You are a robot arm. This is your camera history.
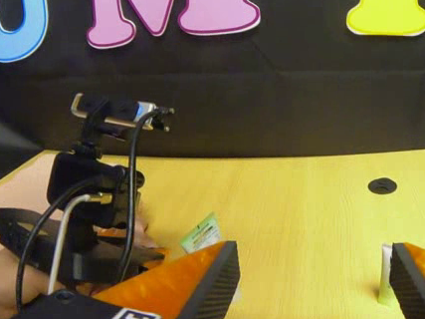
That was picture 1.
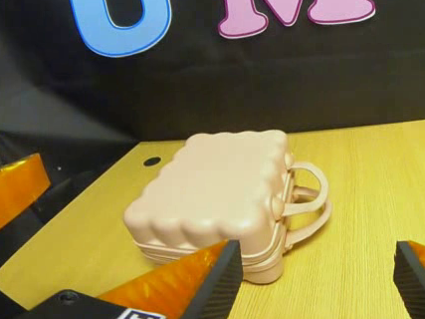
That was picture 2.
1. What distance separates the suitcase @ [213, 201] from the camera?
0.44 m
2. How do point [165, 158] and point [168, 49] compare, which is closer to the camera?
point [168, 49]
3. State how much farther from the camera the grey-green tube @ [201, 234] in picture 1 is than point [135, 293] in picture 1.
0.21 m
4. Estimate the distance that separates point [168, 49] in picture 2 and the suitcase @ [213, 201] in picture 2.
0.49 m
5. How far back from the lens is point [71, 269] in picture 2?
0.59 m
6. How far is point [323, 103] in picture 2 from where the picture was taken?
0.76 m
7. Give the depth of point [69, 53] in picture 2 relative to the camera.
0.83 m
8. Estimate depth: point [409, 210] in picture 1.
0.46 m
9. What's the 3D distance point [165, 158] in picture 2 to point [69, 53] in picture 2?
0.45 m
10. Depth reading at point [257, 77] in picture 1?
0.58 m
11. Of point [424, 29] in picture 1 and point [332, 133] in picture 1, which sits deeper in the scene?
point [332, 133] in picture 1
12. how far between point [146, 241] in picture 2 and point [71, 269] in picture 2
0.26 m
